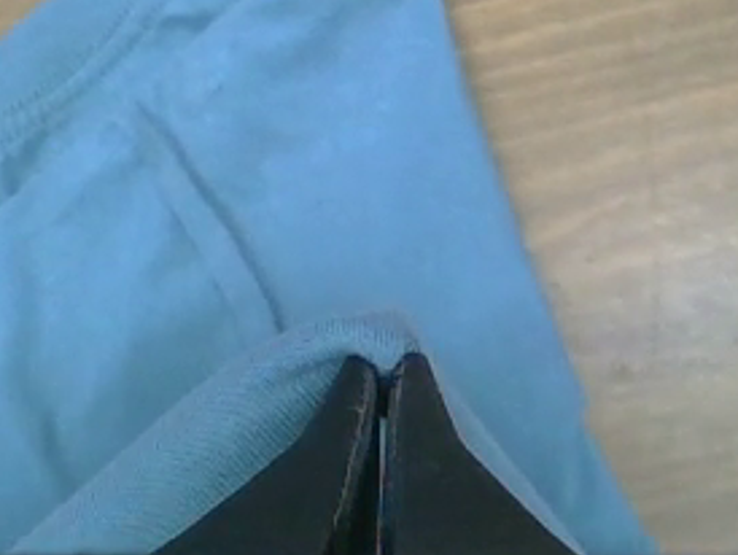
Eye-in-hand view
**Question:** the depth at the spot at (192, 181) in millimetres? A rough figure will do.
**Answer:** Roughly 301mm

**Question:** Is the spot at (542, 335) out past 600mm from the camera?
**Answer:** No

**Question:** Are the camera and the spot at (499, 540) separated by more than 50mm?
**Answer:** Yes

